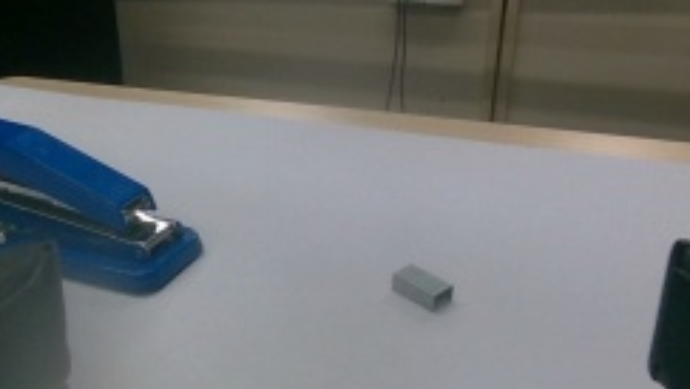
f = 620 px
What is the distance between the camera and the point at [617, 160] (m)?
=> I'd estimate 0.403 m.
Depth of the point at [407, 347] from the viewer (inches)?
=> Approximately 9.4 in.
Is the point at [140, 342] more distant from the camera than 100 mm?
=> Yes.
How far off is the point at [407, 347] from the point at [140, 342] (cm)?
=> 10.6 cm
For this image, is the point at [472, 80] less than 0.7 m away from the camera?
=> No.
